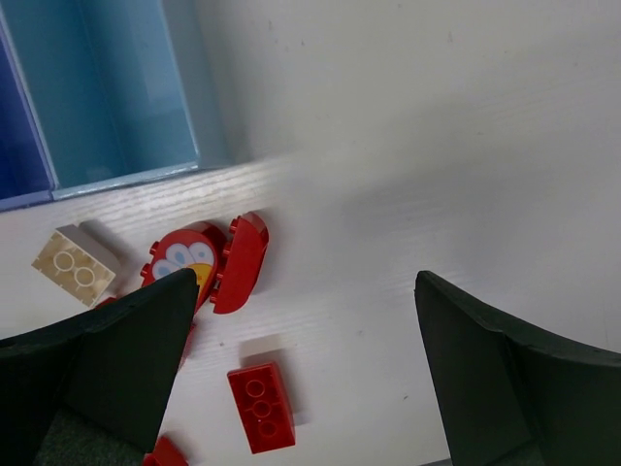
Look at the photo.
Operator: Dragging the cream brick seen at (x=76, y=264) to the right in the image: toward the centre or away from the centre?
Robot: Toward the centre.
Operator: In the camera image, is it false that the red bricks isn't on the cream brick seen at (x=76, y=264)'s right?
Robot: Yes.
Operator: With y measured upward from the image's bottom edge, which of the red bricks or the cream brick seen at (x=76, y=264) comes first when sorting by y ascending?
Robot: The red bricks.
